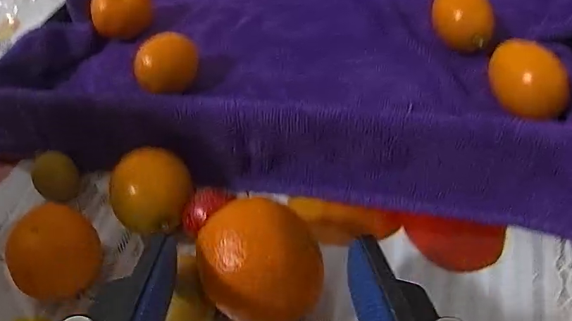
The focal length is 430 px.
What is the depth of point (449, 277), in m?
0.129
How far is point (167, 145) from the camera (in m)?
0.172
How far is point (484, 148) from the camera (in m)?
0.124
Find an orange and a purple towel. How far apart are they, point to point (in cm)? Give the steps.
Orange: pixel (258, 253), depth ≈ 10.1 cm
Purple towel: pixel (328, 88), depth ≈ 19.8 cm
Difference across the image ≈ 5.9 cm
Depth difference = 19.8 - 10.1 = 9.7 cm
Total distance = √(difference across the image² + depth difference²) = √(5.9² + 9.7²) = 11.4 cm
